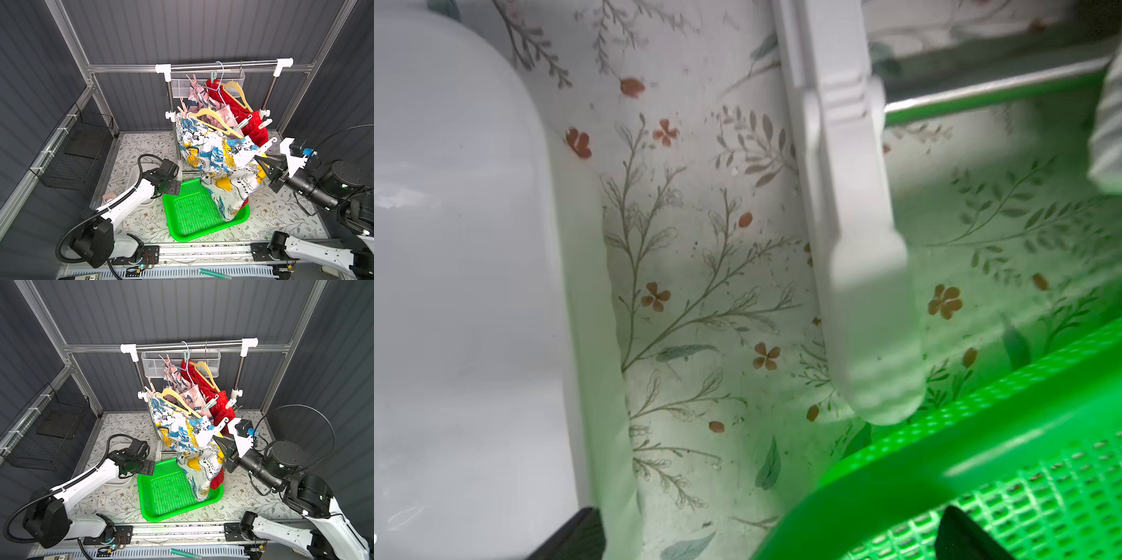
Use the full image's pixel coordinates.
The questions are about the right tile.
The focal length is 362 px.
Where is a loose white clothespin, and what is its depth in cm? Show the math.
Pixel: (855, 239)
Edges: (806, 216), (891, 203)
Size in pixels = sqrt((891 - 806)^2 + (216 - 203)^2) = 86 px
Actual size ≈ 3.3 cm
Depth = focal length * actual size / size in pixels = 362 * 3.3 / 86 = 13.9 cm
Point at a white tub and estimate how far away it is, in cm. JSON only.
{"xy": [391, 279], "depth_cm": 17.6}
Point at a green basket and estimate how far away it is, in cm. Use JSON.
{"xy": [1062, 474], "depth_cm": 17.6}
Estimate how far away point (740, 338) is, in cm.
18.0
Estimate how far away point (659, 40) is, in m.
0.17
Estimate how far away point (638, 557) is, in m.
0.17
